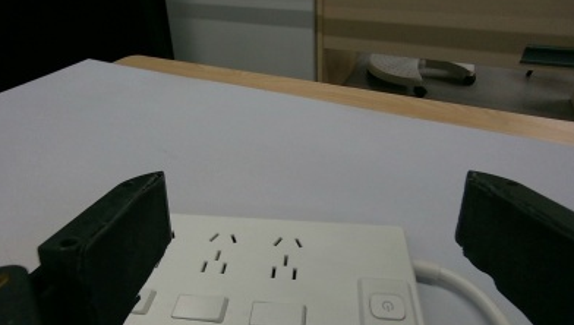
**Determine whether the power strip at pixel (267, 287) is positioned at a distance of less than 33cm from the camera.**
yes

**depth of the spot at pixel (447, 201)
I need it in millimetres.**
262mm

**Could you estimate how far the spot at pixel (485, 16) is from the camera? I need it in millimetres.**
1125mm

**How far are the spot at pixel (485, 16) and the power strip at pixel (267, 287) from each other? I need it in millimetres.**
1322mm

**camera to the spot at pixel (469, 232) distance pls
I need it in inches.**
3.4in

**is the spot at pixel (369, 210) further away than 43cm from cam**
no

